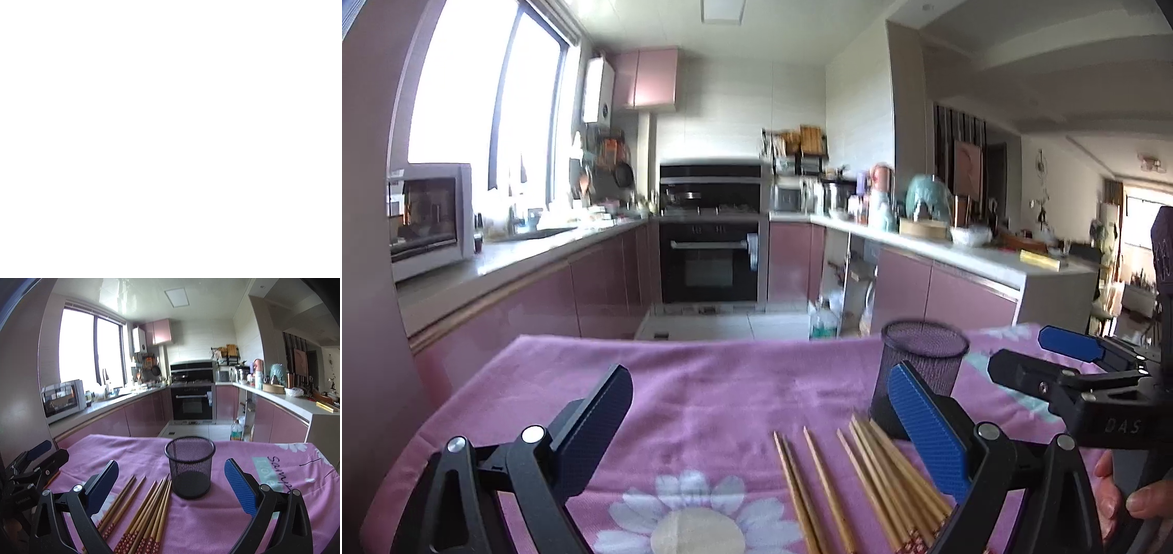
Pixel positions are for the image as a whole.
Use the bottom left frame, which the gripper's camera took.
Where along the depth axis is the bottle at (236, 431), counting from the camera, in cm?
Around 160.6 centimeters
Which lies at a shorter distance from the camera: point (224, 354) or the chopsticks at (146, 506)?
The chopsticks at (146, 506)
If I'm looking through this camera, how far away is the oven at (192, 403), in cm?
Around 236.3 centimeters
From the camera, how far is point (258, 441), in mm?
Around 1065 millimeters
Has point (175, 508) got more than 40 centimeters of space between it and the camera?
No
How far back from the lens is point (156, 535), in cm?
Around 14.9 centimeters
